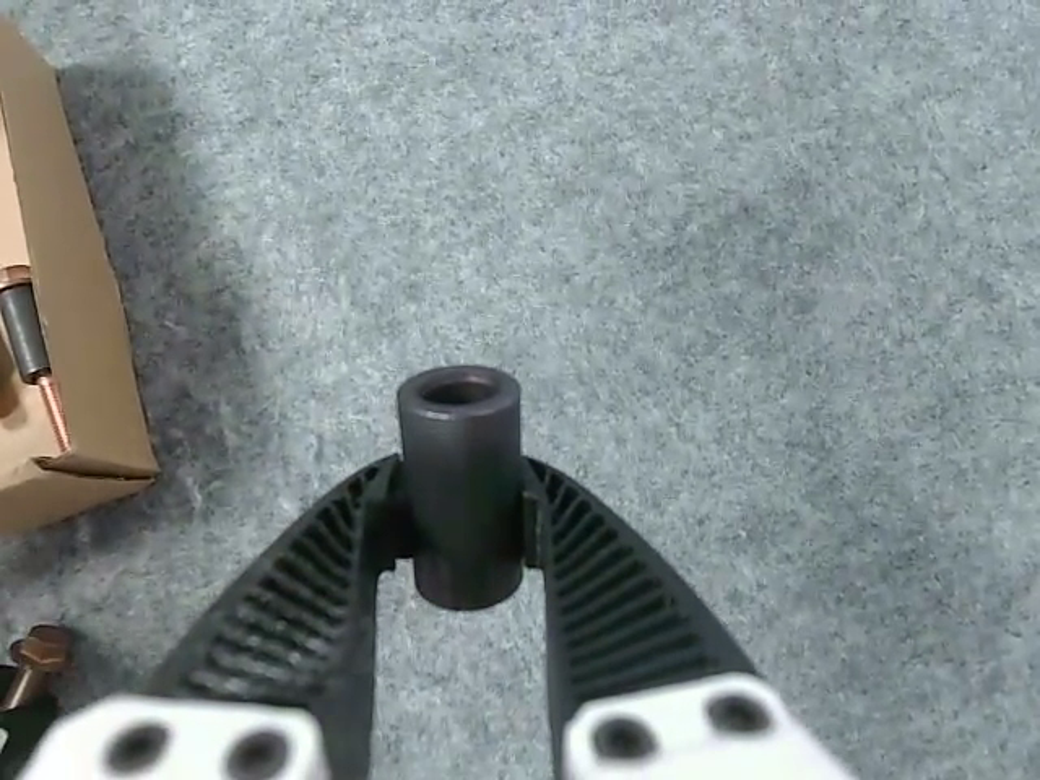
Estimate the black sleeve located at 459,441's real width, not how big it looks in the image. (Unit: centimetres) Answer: Approximately 1.9 centimetres.
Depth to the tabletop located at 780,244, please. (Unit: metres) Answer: Around 0.274 metres.
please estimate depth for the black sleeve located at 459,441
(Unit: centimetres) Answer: The black sleeve located at 459,441 sits about 11.8 centimetres away.
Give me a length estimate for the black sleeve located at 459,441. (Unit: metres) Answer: Around 0.043 metres long.
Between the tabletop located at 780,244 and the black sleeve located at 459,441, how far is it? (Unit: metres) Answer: Just about 0.200 metres.
